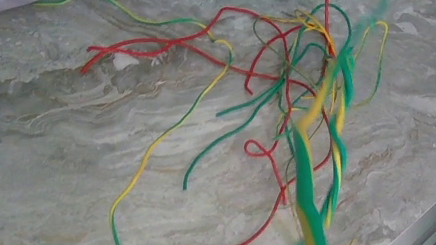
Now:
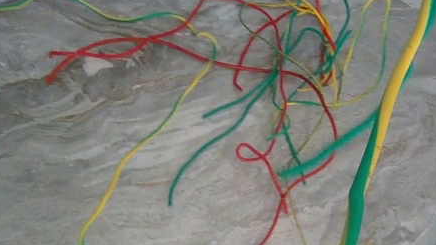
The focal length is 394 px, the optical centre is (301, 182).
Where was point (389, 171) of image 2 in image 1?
[376, 175]
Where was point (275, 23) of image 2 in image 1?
[284, 36]
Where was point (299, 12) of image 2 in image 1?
[306, 28]
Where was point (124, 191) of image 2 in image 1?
[144, 175]
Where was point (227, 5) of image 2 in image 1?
[242, 17]
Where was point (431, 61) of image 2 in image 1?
[419, 81]
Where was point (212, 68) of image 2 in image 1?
[227, 72]
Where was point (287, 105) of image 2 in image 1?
[291, 110]
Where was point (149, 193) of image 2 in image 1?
[166, 178]
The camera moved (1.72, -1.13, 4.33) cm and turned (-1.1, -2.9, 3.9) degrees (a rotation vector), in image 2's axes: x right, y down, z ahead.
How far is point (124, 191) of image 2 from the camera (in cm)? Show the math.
Same point in image 1: (144, 175)
Lens distortion: small
With the camera's turn undone = (144, 175) rotated by (1.1, 2.9, -3.9) degrees = (166, 177)
Shift in x = 166 - 124 = 42 px
Pixels from centre = 166 - 301 = -135 px
Depth = (focal length * move right - pixels from centre * move ahead) / shift = (394 * 1.72 - (-135) * 4.33) / 42 = (677.68 - (-584.55)) / 42 = 1262.23 / 42 = 30.1 cm
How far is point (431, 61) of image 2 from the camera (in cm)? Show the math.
Same point in image 1: (419, 81)
Lens distortion: small
With the camera's turn undone = (419, 81) rotated by (1.1, 2.9, -3.9) degrees = (434, 63)
Shift in x = 434 - 431 = 3 px, too small to triangulate
Depth ≈ 45.0 cm
